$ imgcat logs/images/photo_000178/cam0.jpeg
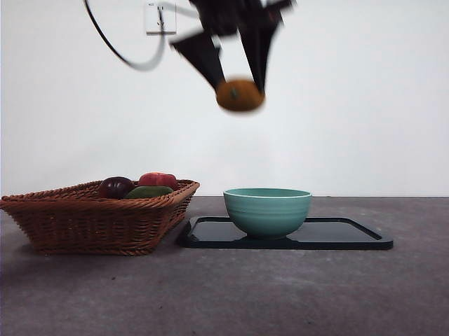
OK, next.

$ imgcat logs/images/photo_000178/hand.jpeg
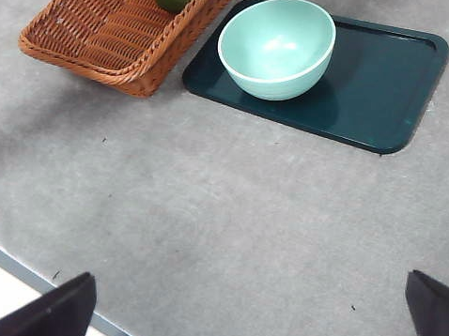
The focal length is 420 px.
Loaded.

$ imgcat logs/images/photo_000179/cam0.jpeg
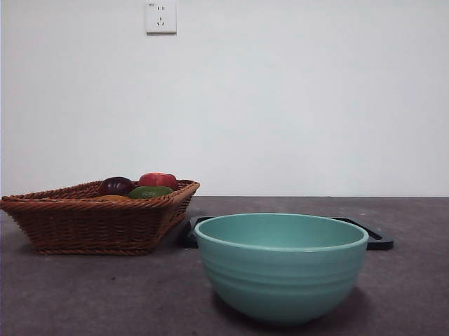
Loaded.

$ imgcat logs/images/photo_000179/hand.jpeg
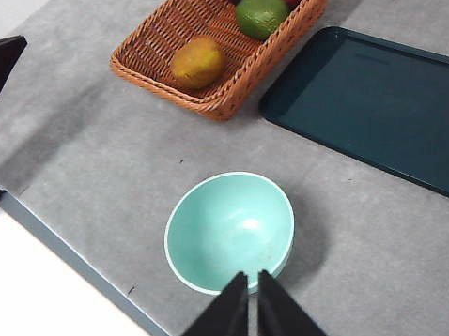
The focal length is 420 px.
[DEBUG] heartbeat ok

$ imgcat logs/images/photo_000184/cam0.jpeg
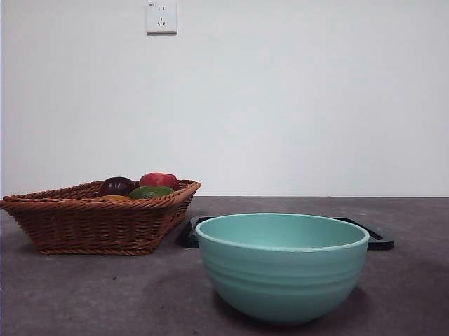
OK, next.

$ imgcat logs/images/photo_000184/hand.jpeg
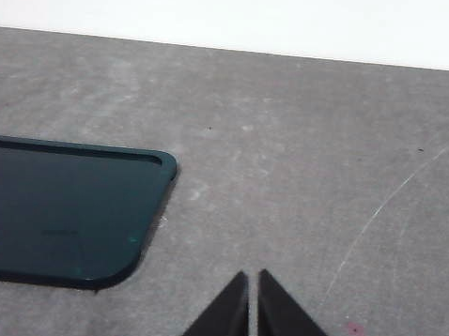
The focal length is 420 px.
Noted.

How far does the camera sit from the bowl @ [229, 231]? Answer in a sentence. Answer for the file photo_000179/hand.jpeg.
The distance between the lens and the bowl @ [229, 231] is 423 millimeters.

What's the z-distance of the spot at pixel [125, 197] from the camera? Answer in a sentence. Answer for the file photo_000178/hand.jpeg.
The spot at pixel [125, 197] has a depth from the camera of 439 millimeters.

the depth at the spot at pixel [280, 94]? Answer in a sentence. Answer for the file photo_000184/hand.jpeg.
Along the camera's viewing axis, the spot at pixel [280, 94] is 554 millimeters out.

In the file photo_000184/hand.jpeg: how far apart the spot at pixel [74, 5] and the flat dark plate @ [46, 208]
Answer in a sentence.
The segment joining the spot at pixel [74, 5] and the flat dark plate @ [46, 208] has a length of 486 millimeters.

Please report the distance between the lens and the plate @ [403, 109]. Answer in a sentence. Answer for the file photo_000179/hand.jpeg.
The distance from the camera to the plate @ [403, 109] is 451 millimeters.

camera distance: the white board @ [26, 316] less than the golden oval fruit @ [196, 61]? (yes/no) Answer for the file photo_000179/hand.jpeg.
Yes

